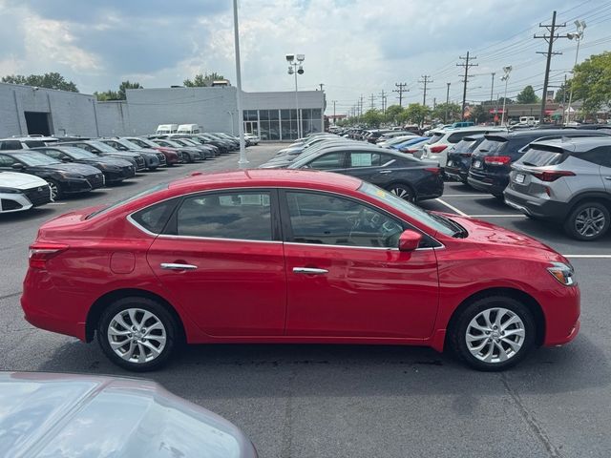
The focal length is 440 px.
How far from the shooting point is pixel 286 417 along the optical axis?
3072 millimetres

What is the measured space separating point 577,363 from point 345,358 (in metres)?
1.96

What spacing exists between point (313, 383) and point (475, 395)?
4.02 ft

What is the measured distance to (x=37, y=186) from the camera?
34.9 ft

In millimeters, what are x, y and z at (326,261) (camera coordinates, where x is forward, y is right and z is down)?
(3391, 166, 255)

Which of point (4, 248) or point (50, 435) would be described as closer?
point (50, 435)

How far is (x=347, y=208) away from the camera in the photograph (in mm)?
3572

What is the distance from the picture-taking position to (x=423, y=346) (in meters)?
3.94

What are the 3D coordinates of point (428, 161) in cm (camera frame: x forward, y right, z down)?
(994, 278, -153)

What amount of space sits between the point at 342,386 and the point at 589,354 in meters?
2.24

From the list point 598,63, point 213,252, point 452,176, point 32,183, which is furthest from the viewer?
point 598,63

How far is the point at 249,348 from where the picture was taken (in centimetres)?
402

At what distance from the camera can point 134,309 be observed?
11.6 ft

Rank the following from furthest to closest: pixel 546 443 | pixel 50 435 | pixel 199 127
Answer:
1. pixel 199 127
2. pixel 546 443
3. pixel 50 435

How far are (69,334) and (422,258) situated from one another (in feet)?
9.73

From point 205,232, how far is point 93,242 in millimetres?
917

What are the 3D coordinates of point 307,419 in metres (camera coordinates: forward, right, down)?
(3.04, 0.02, 1.32)

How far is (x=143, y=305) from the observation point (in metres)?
3.53

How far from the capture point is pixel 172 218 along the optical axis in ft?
11.8

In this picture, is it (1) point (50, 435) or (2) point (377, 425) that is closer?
(1) point (50, 435)

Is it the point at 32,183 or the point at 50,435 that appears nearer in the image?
the point at 50,435

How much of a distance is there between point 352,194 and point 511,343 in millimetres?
1759

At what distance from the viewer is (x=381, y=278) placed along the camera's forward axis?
3398 millimetres
